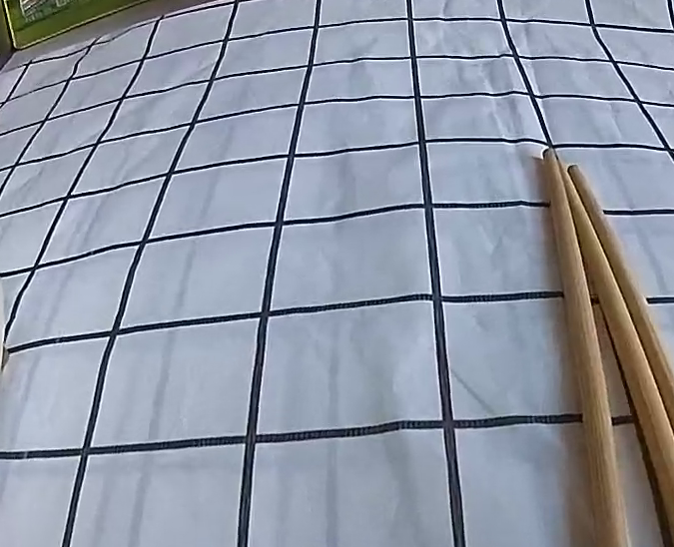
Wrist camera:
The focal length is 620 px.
**Question:** How much farther into the scene does the spot at pixel (152, 102) lie than the spot at pixel (409, 436)? No need to be exact.
**Answer:** approximately 0.15 meters

**Question:** Could you work out the distance between the spot at pixel (354, 533) and the spot at pixel (152, 102)? No need to be exact.
**Answer:** approximately 0.23 meters

**Question:** what depth is the spot at pixel (445, 24) at
No need to be exact.
**Answer:** approximately 0.30 meters

**Question:** Find the distance between the spot at pixel (269, 335) and the camera. No need to be exact.
**Answer:** approximately 0.16 meters

**Question:** Which is farther out, the spot at pixel (354, 533) or the spot at pixel (204, 378)?
**Answer:** the spot at pixel (204, 378)

**Question:** From the spot at pixel (269, 335), how far is the spot at pixel (409, 436)? No need to be exact.
**Answer:** approximately 0.05 meters

**Question:** Quick one: depth of the spot at pixel (349, 426)? No need to be exact.
**Answer:** approximately 0.14 meters

